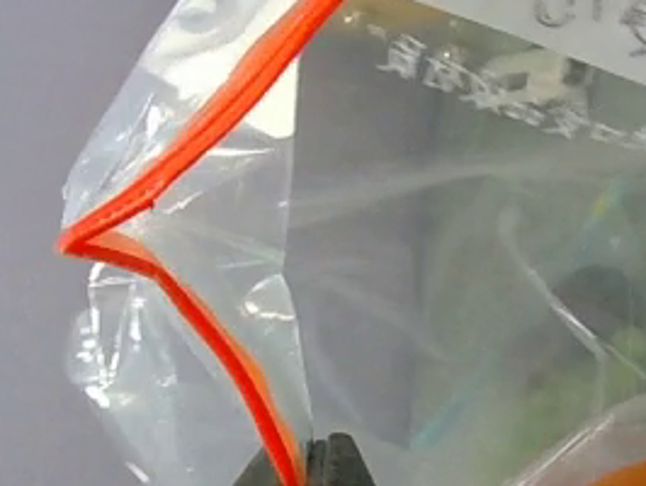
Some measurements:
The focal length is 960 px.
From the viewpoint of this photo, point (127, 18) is 75 cm away.
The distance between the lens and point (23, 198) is 69 cm.
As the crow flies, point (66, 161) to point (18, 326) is 13 cm.
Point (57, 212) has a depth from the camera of 70 cm.
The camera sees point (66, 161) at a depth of 71 cm.
